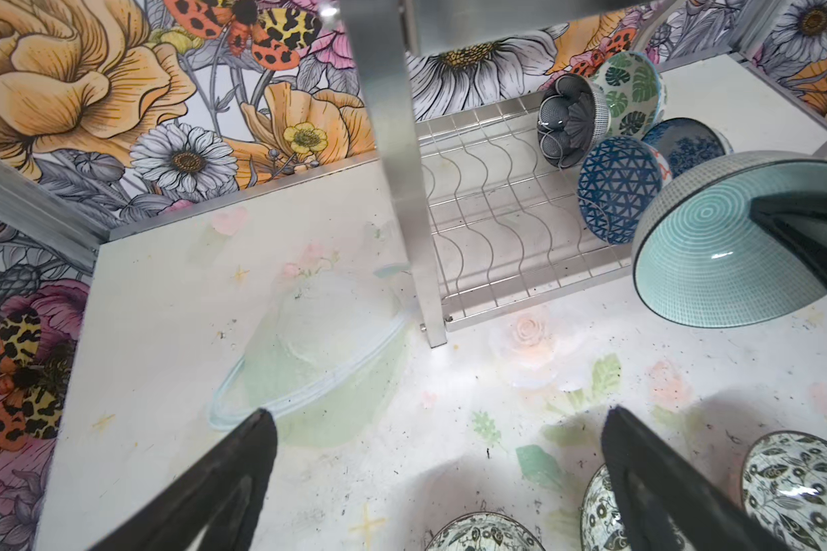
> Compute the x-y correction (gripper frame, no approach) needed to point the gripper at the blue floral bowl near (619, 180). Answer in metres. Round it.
right by 0.21m, down by 0.03m
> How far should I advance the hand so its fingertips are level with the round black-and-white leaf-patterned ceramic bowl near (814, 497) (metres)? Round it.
0.11m
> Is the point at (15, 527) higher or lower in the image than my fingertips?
lower
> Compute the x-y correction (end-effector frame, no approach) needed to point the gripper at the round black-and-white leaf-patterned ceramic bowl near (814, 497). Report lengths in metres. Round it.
right by 0.33m, down by 0.24m
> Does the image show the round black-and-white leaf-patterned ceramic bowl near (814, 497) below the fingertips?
yes
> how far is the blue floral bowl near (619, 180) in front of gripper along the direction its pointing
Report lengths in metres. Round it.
0.31m
